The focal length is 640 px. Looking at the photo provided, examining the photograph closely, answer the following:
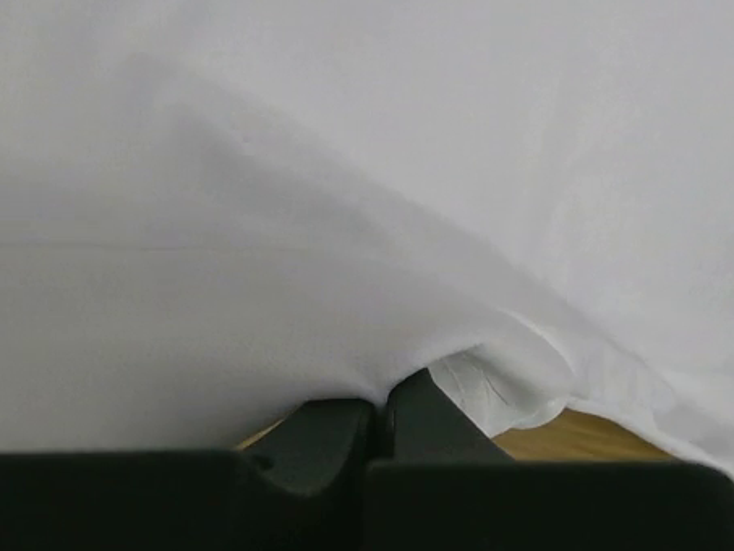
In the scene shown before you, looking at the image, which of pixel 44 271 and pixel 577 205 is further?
pixel 577 205

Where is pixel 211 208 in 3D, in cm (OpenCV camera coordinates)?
(-4.5, -1.9, 18.7)

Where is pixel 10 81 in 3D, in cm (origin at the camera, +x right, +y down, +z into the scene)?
(-8.9, -4.9, 16.5)

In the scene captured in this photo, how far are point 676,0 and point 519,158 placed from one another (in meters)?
0.096

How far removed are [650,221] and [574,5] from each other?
0.097 metres

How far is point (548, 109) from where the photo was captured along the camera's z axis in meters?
0.229

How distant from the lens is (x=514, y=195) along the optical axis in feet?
0.760

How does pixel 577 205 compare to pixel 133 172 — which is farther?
pixel 577 205

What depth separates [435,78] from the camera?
20.8cm

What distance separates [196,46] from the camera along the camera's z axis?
0.177 m

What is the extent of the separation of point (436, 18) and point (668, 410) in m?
0.204

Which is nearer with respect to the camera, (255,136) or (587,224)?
(255,136)

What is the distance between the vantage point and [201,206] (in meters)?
0.186

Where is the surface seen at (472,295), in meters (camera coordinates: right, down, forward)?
(0.038, 0.007, 0.224)

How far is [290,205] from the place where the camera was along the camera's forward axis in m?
0.194

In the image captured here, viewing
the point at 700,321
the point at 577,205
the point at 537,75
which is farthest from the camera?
the point at 700,321

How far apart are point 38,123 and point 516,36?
15.1cm

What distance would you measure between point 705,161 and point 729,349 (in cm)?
10.1

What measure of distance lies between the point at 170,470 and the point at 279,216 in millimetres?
162

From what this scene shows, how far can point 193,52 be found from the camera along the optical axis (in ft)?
0.580

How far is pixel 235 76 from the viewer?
182mm

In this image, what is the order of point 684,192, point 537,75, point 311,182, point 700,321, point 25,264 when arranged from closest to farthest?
point 25,264 → point 311,182 → point 537,75 → point 684,192 → point 700,321

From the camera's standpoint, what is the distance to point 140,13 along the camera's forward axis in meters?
0.171
